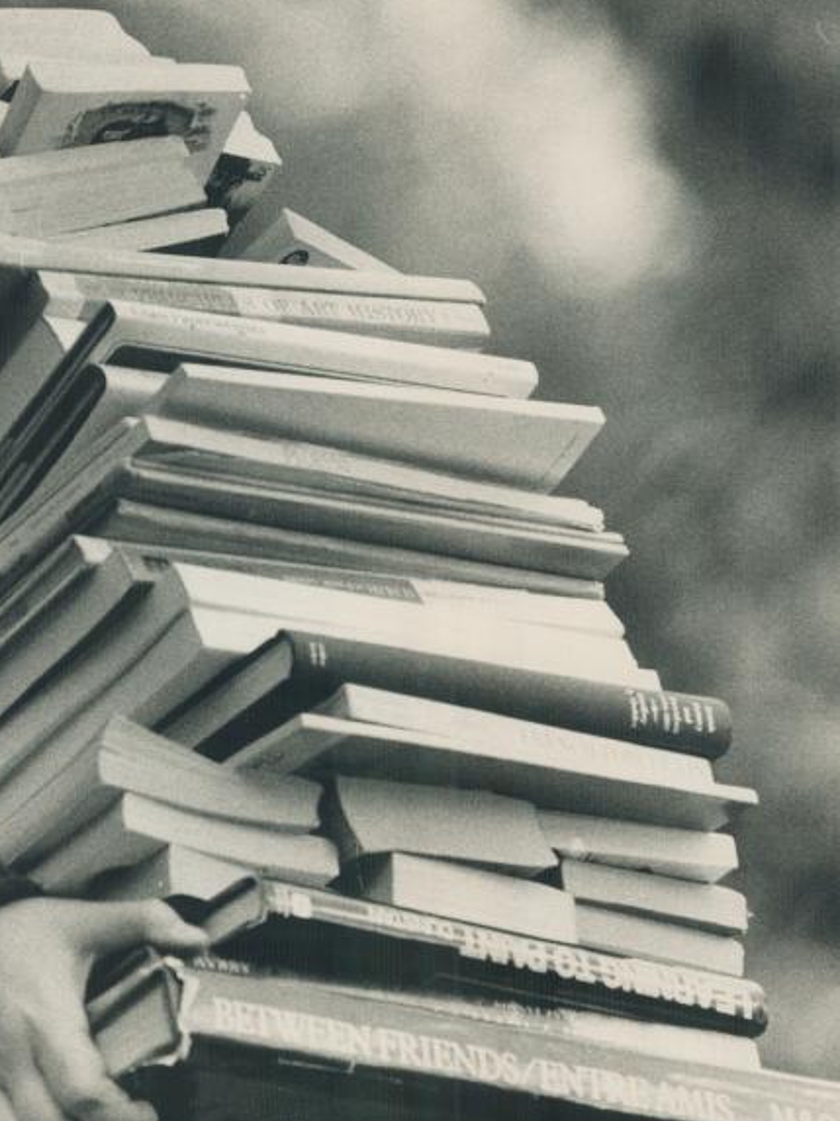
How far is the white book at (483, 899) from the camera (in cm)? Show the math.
Opposite edges: (366, 872), (577, 919)
True span ≈ 9.7 cm
Apparent span = √((577 − 366)² + (919 − 872)²) = 216 px
Focal length ≈ 6300 px
Depth = focal length × true span ÷ apparent span = 6300 × 9.7 ÷ 216 = 282.9 cm
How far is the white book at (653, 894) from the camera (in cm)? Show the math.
Opposite edges: (559, 874), (748, 916)
True span ≈ 8.9 cm
Apparent span = √((748 − 559)² + (916 − 874)²) = 194 px
Depth = focal length × true span ÷ apparent span = 6300 × 8.9 ÷ 194 = 289.0 cm
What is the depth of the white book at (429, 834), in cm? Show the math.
Opposite edges: (327, 819), (549, 841)
True span ≈ 10.1 cm
Apparent span = √((549 − 327)² + (841 − 819)²) = 223 px
Depth = focal length × true span ÷ apparent span = 6300 × 10.1 ÷ 223 = 285.3 cm
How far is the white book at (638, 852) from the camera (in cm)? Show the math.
Opposite edges: (545, 838), (739, 860)
True span ≈ 9.0 cm
Apparent span = √((739 − 545)² + (860 − 838)²) = 195 px
Depth = focal length × true span ÷ apparent span = 6300 × 9.0 ÷ 195 = 290.8 cm
